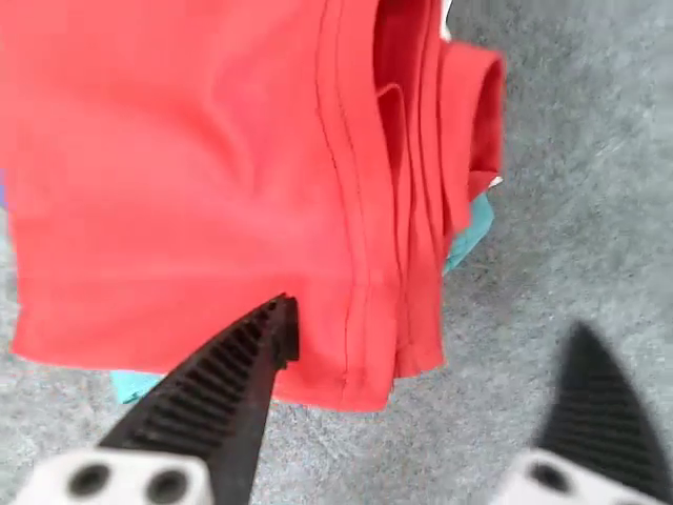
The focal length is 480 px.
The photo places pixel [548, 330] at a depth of 231 millimeters.
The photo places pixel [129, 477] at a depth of 72 millimeters.
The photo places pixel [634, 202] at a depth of 211 millimeters.
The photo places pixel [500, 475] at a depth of 256 millimeters.
